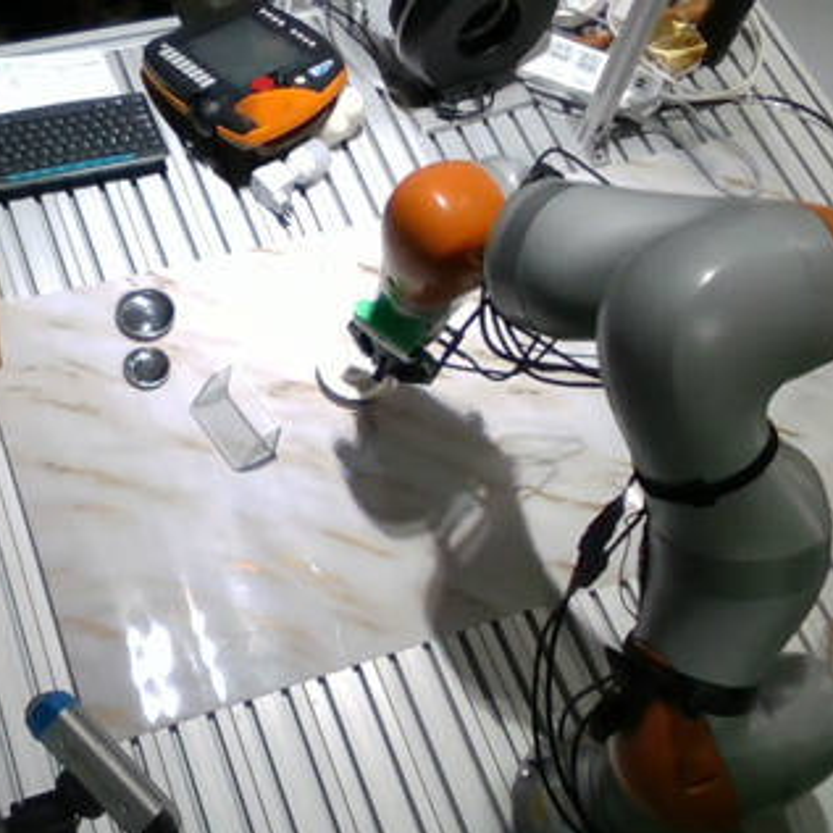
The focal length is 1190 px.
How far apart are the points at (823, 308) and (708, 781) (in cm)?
38.5
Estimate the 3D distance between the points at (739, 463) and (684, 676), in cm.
18.9
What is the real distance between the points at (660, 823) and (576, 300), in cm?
43.5
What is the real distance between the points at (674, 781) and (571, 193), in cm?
48.9
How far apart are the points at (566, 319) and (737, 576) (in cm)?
25.2
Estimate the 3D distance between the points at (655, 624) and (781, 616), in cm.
9.6
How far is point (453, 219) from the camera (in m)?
1.127
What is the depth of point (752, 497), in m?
0.869
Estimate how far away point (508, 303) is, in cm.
104.2
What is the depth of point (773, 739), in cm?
95.8
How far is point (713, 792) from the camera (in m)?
0.956
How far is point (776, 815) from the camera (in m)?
0.973
